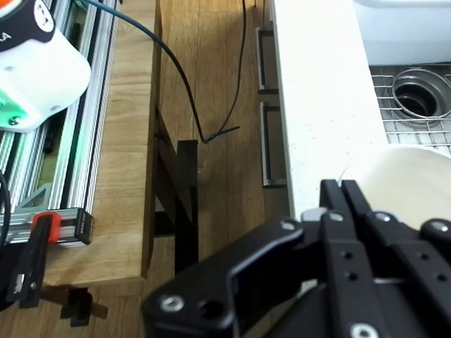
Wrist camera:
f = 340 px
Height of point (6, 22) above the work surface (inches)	0.6
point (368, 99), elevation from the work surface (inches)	0.0
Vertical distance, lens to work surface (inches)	11.1
